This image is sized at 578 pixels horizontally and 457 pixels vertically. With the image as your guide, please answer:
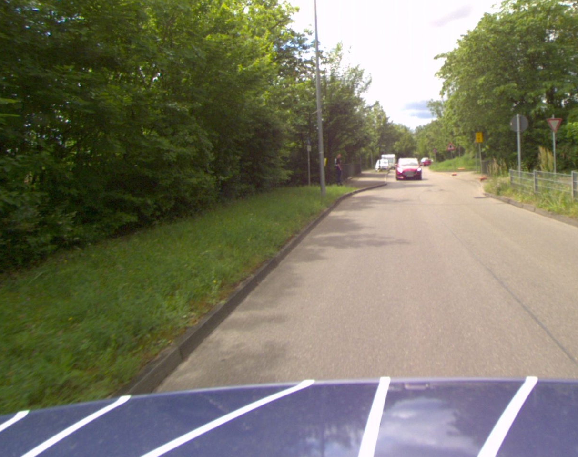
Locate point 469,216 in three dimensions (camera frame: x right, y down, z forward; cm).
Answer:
(488, -27, 1104)

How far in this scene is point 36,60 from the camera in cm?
651

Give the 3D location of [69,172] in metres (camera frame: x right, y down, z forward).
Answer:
(-3.47, -0.99, 8.14)

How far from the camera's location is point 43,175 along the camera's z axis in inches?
260

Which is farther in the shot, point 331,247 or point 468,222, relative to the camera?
point 468,222

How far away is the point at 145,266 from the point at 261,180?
9704mm

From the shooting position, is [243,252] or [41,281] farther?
[243,252]

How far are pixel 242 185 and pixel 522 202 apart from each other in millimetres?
9826

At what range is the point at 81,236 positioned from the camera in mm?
7999

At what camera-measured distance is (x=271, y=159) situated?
55.5 feet

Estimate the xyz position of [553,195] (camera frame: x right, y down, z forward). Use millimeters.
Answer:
(6497, -722, 9540)

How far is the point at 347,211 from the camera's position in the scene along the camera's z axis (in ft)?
44.6

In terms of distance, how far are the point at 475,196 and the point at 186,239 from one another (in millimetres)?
12244

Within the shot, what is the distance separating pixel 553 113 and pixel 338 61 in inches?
515

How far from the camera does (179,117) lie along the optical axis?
8801mm

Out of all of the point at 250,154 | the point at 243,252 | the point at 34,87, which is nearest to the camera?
the point at 34,87

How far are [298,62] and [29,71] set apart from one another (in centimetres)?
2003

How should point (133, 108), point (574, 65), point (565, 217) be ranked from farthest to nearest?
point (574, 65), point (565, 217), point (133, 108)

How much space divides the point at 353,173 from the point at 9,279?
98.7ft

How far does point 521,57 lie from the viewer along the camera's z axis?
25566 mm

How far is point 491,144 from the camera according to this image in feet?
85.4

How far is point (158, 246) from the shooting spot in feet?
25.2

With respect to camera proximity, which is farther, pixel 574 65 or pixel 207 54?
pixel 574 65
